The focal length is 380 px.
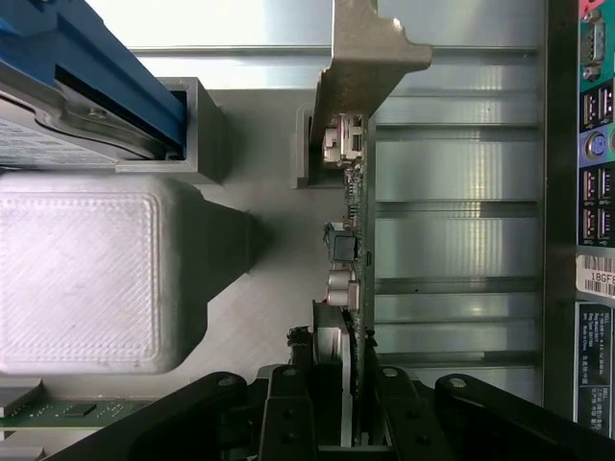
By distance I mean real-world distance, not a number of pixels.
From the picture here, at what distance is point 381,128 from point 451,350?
0.122 meters

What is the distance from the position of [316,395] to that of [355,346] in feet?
0.064

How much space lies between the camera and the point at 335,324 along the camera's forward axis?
0.428 ft

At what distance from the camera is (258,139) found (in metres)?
0.191

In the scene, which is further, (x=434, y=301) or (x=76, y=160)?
(x=434, y=301)

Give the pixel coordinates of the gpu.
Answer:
(359,230)

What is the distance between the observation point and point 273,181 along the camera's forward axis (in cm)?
19.1

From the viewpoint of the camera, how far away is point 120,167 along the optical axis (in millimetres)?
151

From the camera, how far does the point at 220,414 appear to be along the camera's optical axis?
9.5 cm

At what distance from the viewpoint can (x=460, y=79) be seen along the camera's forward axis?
0.193m

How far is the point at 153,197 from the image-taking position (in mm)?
51

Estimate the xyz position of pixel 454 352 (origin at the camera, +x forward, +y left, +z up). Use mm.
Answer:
(199, -78, -62)

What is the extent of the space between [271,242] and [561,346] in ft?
0.496

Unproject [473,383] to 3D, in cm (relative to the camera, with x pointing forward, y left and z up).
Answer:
(10.2, -4.5, -4.0)

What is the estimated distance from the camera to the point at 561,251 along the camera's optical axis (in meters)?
0.181

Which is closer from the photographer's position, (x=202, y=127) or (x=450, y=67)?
(x=202, y=127)

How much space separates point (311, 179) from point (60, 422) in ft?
0.525
